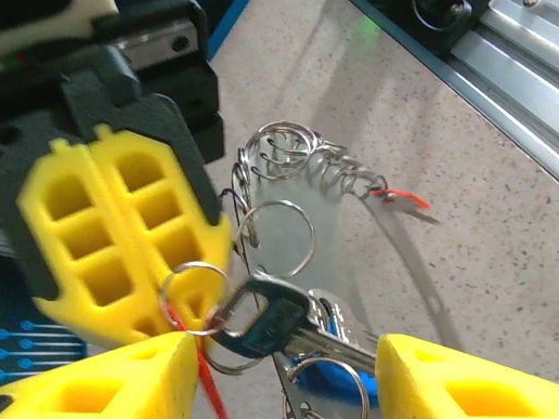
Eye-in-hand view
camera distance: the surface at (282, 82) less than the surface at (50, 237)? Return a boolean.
False
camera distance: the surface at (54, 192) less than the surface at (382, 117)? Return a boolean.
True
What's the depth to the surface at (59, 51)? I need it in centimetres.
12.2 cm
